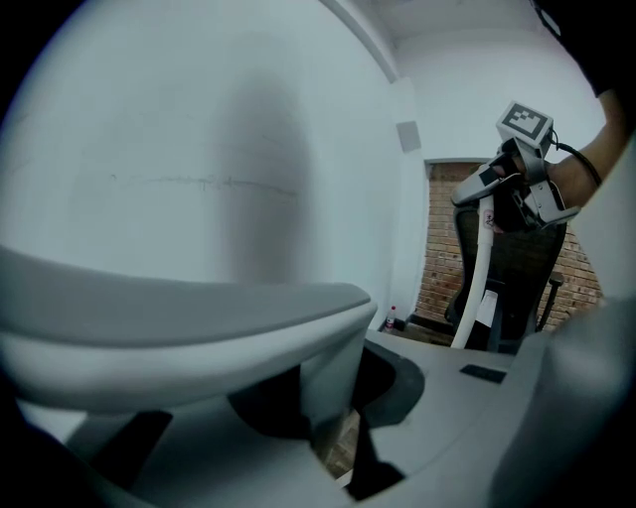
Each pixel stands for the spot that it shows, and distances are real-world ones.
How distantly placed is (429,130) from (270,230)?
141.9 cm

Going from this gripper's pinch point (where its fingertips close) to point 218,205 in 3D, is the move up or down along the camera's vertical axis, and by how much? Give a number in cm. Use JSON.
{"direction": "up", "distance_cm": 13.5}

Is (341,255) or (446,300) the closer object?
(341,255)

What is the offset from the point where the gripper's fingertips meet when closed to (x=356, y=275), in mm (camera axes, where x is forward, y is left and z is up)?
(521, -146, -47)

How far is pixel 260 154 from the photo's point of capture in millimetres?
265

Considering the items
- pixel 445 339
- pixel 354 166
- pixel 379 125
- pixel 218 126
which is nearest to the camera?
pixel 218 126

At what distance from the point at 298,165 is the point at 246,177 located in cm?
14.0

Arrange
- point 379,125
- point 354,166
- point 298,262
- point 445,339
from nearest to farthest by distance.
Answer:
point 298,262
point 354,166
point 379,125
point 445,339

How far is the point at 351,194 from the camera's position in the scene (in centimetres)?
52.1

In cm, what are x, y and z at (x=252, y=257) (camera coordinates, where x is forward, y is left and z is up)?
(29.1, 13.8, -1.1)

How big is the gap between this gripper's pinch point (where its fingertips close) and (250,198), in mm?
267

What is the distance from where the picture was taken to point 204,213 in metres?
0.212

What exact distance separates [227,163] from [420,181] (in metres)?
1.234

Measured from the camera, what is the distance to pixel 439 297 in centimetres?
108.0

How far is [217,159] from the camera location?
0.683 feet

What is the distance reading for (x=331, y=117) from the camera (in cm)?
39.1

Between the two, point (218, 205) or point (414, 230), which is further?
point (414, 230)

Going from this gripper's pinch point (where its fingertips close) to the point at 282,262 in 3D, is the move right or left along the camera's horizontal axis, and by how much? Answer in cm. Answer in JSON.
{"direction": "left", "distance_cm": 9.7}

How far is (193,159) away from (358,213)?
53.4 cm

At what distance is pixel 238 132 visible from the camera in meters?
0.220

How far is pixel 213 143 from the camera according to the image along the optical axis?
0.195 meters

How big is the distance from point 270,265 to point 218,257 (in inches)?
4.48

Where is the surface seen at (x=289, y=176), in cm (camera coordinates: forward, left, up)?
(32.7, 7.2, 17.9)

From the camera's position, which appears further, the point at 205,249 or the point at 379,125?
the point at 379,125

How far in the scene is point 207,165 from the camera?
0.198 m

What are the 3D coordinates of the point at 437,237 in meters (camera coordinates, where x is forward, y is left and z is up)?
(1.072, -0.985, 0.122)

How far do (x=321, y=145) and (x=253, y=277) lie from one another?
0.399m
